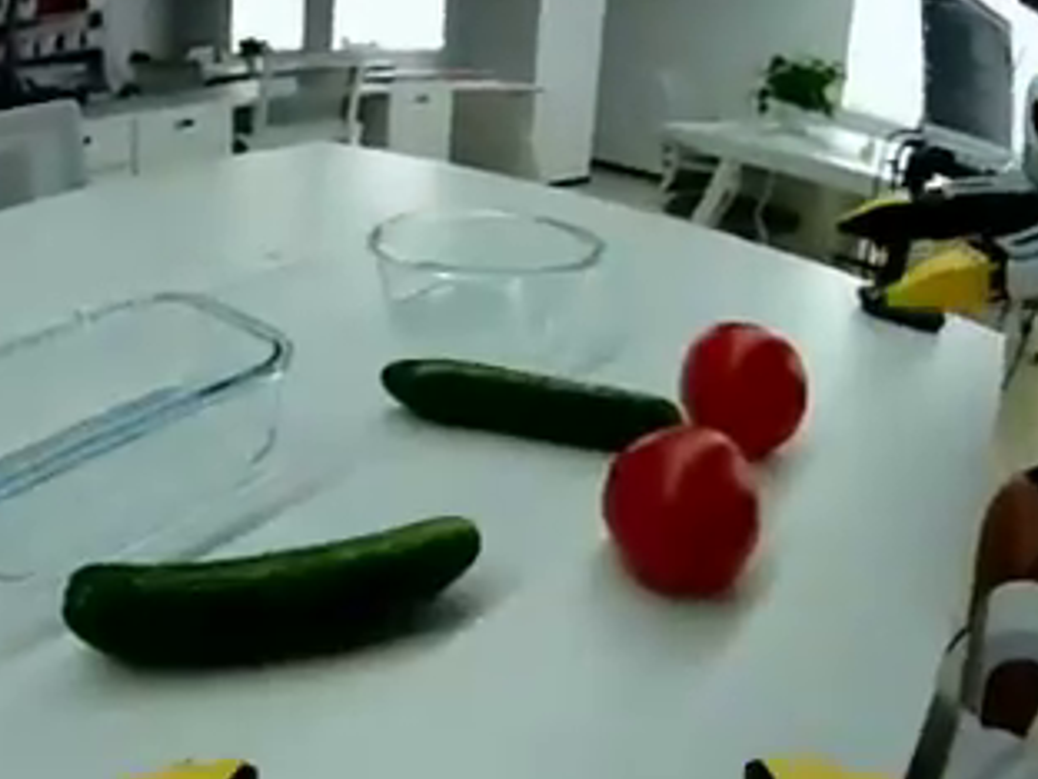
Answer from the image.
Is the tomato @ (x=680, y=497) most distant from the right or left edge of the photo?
left
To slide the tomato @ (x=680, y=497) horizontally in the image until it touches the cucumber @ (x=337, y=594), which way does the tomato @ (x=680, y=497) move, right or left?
left
